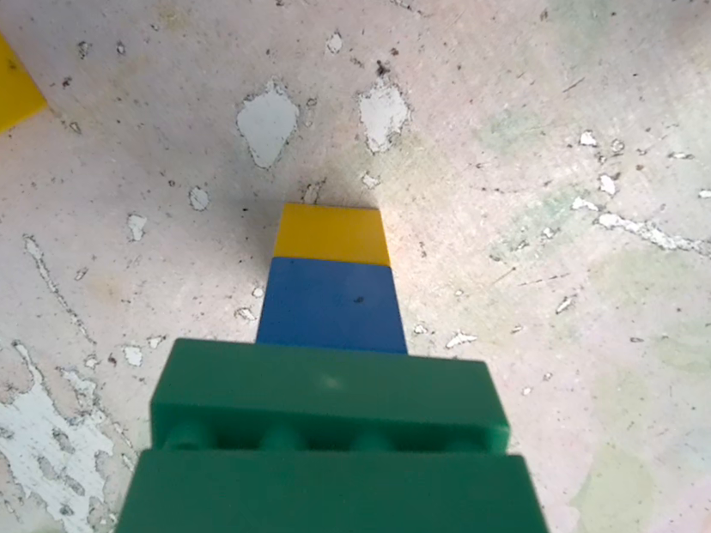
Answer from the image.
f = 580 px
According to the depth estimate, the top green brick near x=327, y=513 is 7.3 cm from the camera.
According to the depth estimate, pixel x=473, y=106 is 17.2 cm from the camera.
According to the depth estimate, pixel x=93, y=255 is 18.9 cm from the camera.
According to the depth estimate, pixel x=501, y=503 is 7.6 cm from the camera.
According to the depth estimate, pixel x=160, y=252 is 19.0 cm from the camera.
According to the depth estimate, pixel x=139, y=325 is 20.2 cm from the camera.
